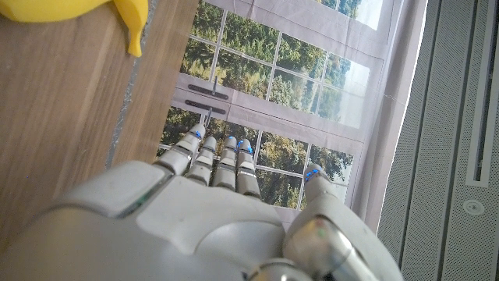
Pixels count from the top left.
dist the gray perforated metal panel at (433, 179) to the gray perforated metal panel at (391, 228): 41 cm
